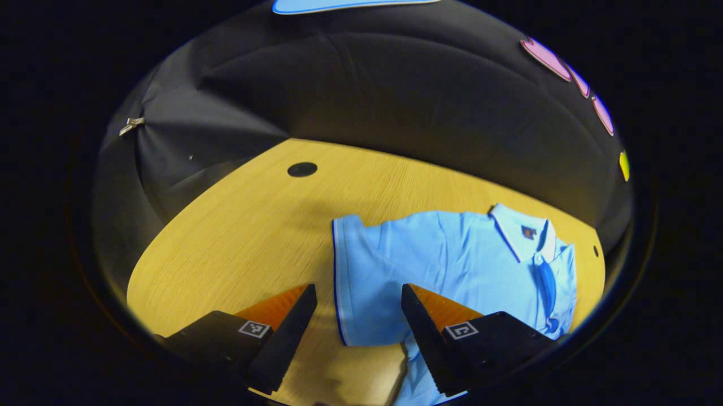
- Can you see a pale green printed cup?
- no
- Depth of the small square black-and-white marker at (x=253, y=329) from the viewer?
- approximately 5.7cm
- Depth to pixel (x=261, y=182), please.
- approximately 25.9cm
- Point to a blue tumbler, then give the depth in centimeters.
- There isn't a blue tumbler in this view.
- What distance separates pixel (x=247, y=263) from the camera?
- approximately 15.4cm
